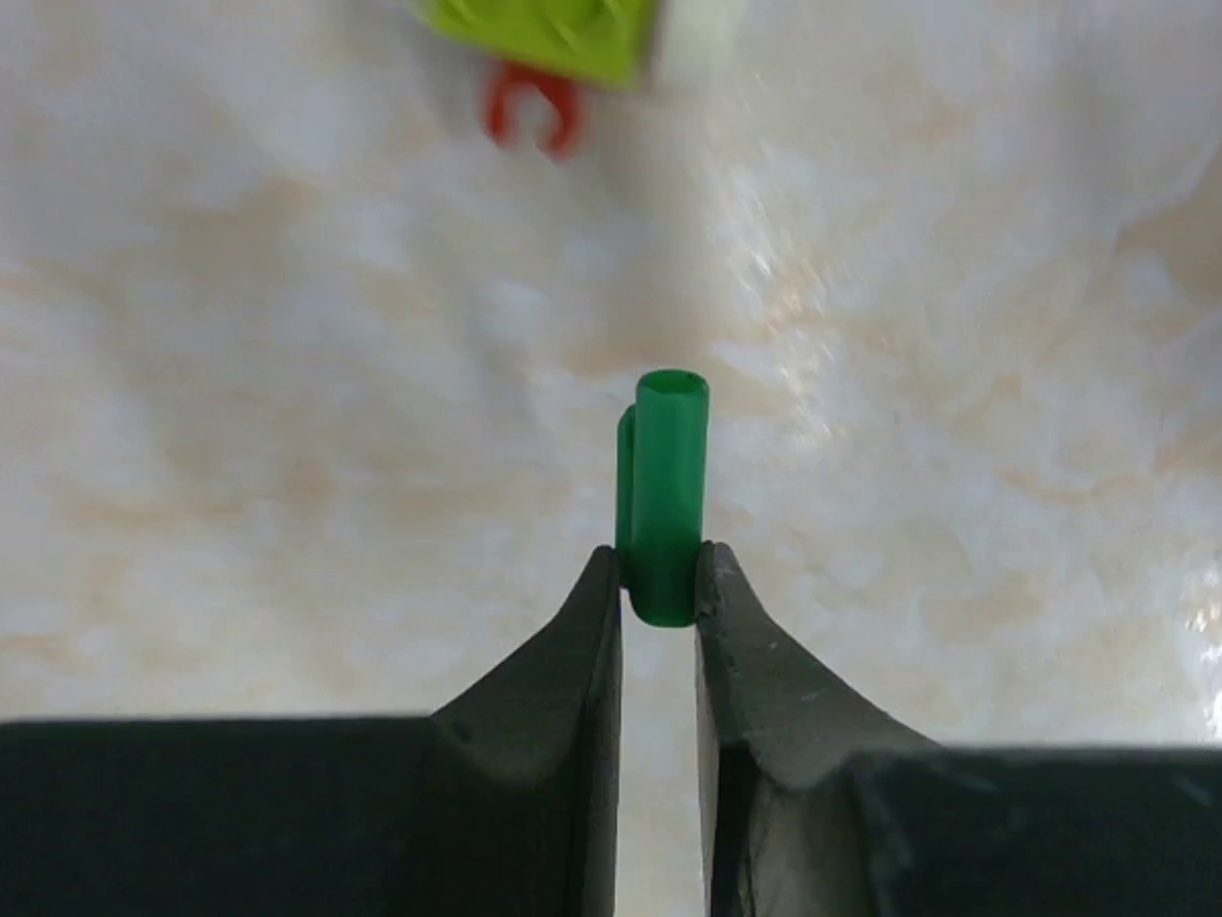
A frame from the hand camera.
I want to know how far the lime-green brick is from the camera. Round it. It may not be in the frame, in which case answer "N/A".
approx. 13 centimetres
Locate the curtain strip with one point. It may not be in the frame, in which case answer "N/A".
N/A
